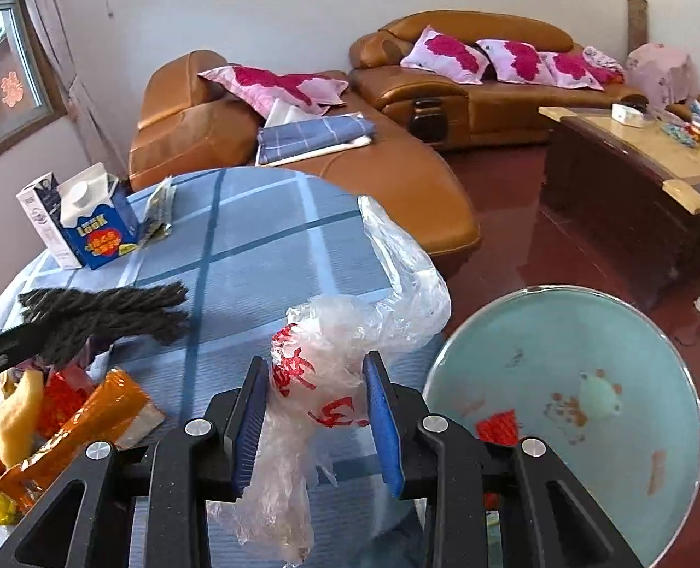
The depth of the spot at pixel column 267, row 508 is 9.9 centimetres.
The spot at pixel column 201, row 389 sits 19.1 centimetres from the camera.
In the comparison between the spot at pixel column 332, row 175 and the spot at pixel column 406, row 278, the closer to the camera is the spot at pixel column 406, row 278.
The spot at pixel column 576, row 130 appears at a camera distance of 95.2 centimetres.
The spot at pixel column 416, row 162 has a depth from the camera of 87.5 centimetres.
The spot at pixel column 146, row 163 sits 94.2 centimetres from the camera.
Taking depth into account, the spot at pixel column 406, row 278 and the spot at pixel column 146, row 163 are 113.5 centimetres apart.
